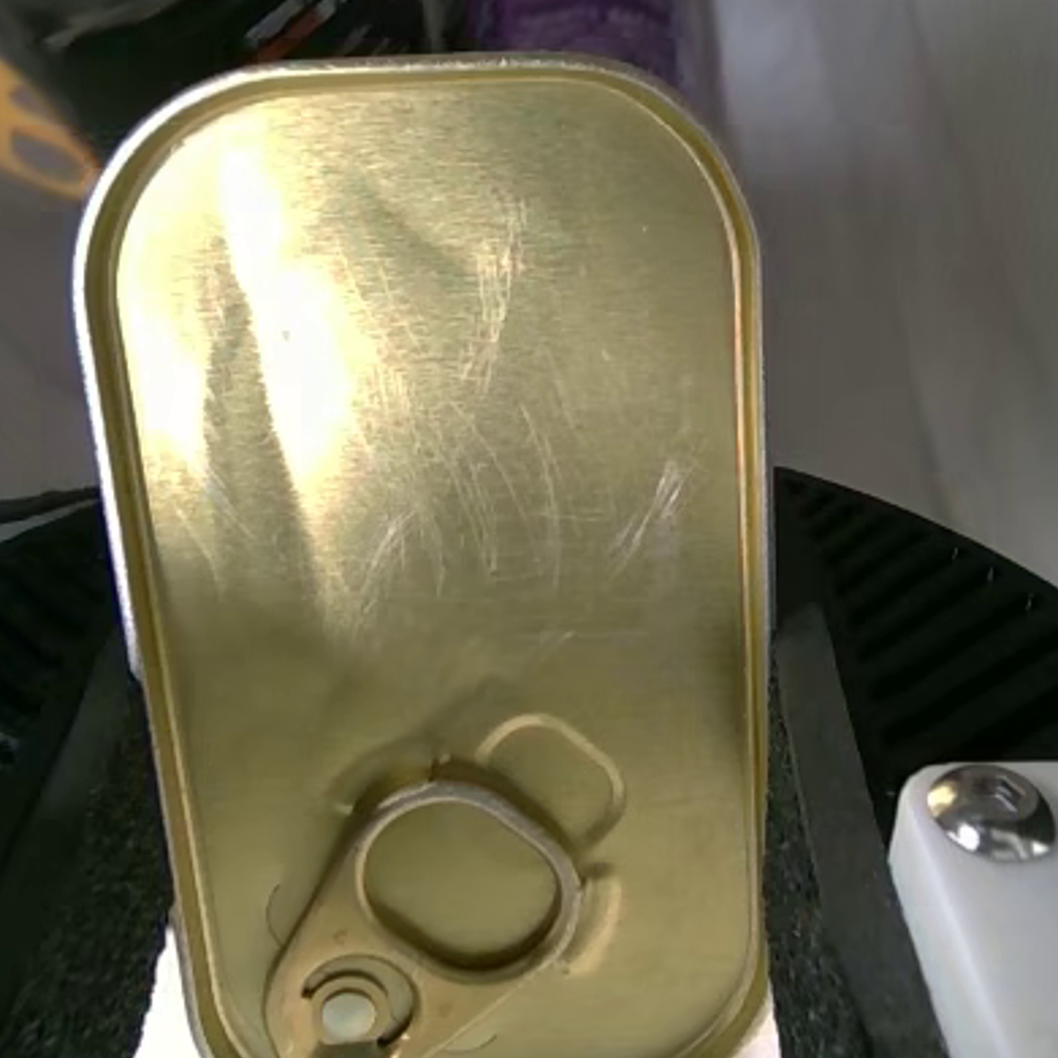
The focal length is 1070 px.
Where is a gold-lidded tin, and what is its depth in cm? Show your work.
Location: (419, 318)
Endpoints: (123, 588), (765, 560)
Span in pixels = sqrt((765 - 123)**2 + (588 - 560)**2) = 643 px
Actual span ~ 5.2 cm
Distance from the camera = focal length * actual span / span in pixels = 1070 * 5.2 / 643 = 8.7 cm
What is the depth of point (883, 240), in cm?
25.6
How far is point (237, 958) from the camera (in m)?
0.090
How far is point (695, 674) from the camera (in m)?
0.091
